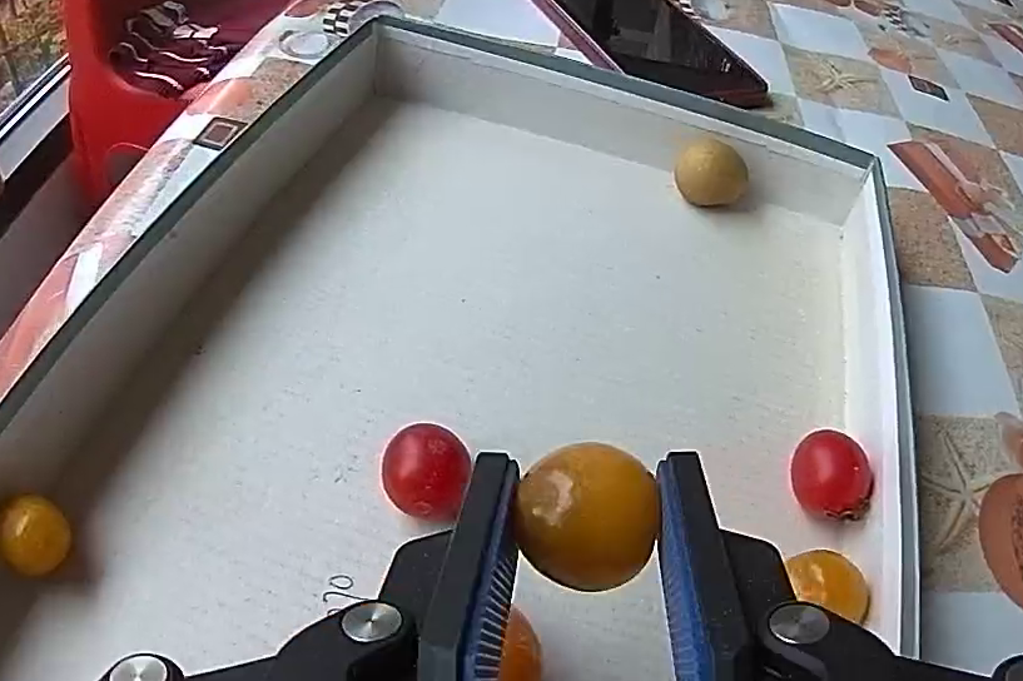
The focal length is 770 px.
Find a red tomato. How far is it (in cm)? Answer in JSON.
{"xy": [425, 470], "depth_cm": 16.9}
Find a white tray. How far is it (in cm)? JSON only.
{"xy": [458, 232], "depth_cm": 25.8}
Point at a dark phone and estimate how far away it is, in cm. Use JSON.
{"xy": [597, 0], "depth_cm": 40.4}
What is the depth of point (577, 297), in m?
0.247
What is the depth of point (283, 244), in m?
0.237
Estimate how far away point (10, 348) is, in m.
0.187
